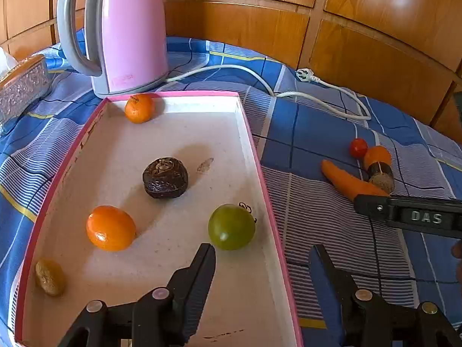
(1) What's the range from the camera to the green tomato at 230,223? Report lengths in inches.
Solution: 6.0 inches
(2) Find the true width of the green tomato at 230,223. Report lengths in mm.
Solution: 33 millimetres
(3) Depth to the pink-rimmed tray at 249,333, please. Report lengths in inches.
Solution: 5.0 inches
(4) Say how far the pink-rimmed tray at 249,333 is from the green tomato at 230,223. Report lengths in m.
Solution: 0.075 metres
